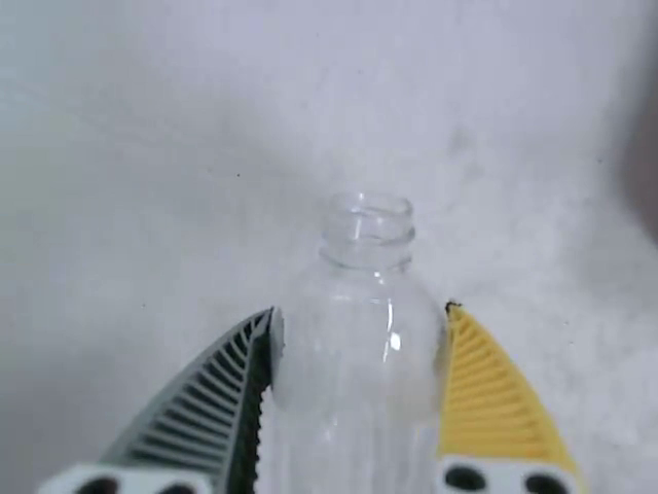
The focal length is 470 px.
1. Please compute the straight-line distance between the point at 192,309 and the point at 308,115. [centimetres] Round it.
8 cm.
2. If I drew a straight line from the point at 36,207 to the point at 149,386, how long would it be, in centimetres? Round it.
8 cm.
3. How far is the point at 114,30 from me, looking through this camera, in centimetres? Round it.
17 cm.
